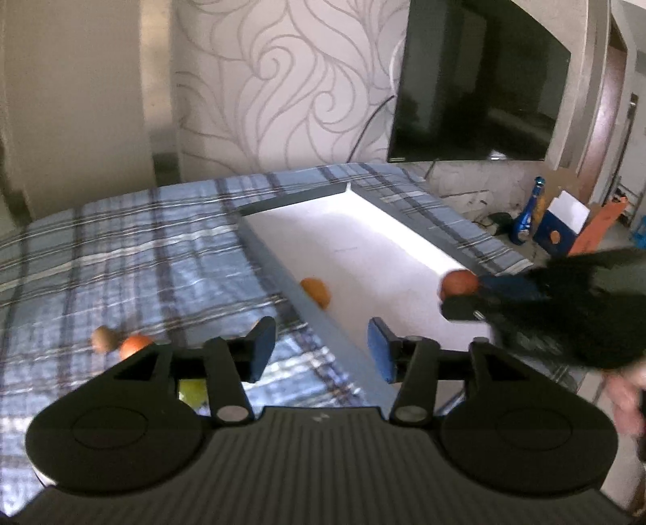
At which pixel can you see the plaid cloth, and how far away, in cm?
(121, 259), 31.8 cm

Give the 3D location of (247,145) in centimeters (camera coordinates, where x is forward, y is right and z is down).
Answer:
(59.0, -15.7, -22.7)

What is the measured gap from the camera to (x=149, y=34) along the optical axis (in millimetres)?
324

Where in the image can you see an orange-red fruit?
(135, 345)

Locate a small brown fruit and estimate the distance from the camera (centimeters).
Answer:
(102, 338), 20.9 centimeters

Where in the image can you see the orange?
[316, 293]

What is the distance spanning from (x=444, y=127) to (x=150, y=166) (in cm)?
68.1

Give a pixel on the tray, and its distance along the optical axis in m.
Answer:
(323,323), 0.230 m

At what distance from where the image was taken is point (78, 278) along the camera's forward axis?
11.03 inches

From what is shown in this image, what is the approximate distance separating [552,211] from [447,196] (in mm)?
598

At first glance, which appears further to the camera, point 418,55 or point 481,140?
point 481,140

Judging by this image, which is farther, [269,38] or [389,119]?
[389,119]

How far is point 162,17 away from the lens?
314 mm

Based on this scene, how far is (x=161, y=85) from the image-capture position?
1.278 ft

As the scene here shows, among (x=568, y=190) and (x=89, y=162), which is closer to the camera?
(x=89, y=162)

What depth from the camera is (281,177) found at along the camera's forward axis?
49.4cm

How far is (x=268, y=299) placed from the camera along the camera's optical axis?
0.291m

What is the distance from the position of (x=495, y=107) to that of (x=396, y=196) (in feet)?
1.868

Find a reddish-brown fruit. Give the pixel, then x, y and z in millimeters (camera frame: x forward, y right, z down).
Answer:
[460, 283], at (197, 98, 21)

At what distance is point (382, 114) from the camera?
0.682m

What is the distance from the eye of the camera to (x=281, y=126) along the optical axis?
0.598 meters

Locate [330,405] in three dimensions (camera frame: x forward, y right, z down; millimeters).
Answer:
(205, 6, 113)

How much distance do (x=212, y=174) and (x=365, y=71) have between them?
0.414 meters
